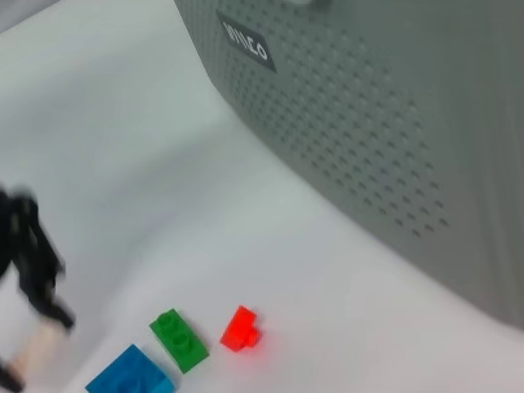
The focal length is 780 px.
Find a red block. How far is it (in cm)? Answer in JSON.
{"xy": [241, 333], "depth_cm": 37.2}
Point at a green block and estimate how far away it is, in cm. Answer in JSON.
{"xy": [173, 331], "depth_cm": 39.2}
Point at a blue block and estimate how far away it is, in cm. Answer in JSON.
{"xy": [132, 387], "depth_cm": 37.5}
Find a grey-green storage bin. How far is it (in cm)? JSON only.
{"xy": [385, 55], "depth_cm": 27.6}
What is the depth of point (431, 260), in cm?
35.1
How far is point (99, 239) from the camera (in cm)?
48.5
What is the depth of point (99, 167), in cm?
54.4
